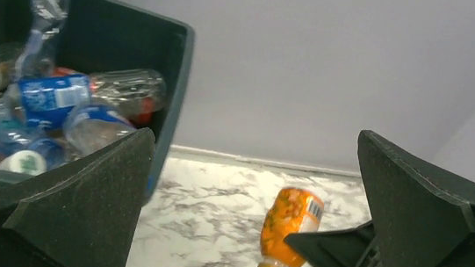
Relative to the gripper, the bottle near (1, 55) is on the left.
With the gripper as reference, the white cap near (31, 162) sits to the left.
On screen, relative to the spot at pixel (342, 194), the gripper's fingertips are higher.
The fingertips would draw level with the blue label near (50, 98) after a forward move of 0.165 metres.
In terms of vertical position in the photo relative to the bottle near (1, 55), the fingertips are further down.
